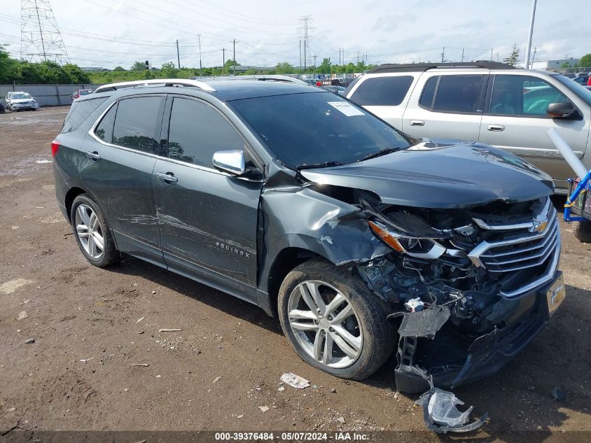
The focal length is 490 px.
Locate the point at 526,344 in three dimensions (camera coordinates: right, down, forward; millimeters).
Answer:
(1380, 735, 2935)

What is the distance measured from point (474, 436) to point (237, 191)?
212 centimetres

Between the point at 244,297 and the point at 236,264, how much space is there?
0.89ft

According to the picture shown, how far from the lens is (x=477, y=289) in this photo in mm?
2813

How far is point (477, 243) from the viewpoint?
2845mm

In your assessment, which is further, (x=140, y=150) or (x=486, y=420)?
(x=140, y=150)

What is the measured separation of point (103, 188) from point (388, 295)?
10.3 feet

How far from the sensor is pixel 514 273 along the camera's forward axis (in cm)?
294

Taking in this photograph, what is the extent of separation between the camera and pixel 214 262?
148 inches

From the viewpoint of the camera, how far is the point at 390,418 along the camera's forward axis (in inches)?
113

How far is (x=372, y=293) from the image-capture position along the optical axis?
2.90 metres

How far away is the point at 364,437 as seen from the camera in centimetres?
274

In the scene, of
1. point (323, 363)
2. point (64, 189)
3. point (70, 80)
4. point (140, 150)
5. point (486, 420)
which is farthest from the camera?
point (70, 80)

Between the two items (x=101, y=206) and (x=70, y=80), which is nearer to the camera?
(x=101, y=206)

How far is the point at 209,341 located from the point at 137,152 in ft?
5.87

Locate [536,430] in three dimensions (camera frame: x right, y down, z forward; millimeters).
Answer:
(1329, 1149, 2710)

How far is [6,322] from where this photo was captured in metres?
4.27

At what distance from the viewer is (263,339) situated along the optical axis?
149 inches

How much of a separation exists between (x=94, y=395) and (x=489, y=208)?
2807 millimetres

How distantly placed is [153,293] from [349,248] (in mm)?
2539

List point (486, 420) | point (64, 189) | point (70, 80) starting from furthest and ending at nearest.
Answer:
1. point (70, 80)
2. point (64, 189)
3. point (486, 420)

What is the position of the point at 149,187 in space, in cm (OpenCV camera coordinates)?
(-123, -29, 415)

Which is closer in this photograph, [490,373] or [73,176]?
[490,373]
